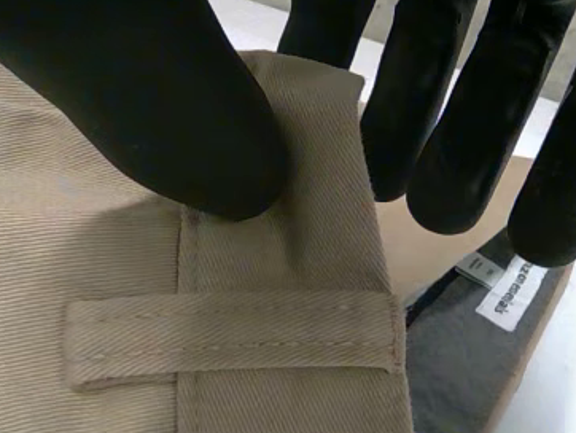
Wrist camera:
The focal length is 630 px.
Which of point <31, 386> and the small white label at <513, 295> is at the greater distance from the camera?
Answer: the small white label at <513, 295>
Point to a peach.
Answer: I can't tell, because I don't see any peach.
